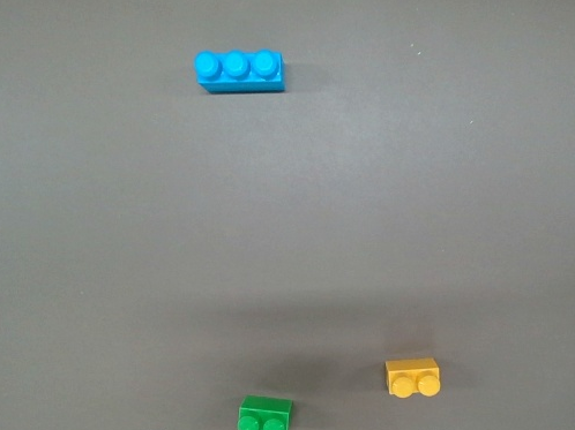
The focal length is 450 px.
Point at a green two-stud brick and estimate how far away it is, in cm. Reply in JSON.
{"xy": [266, 416], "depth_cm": 55.4}
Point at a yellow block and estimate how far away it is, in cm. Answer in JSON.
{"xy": [412, 377], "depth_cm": 54.4}
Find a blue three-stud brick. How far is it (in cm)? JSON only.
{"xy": [239, 70], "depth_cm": 48.4}
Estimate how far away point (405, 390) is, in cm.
53.5
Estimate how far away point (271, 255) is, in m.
0.563
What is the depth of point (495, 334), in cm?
57.5
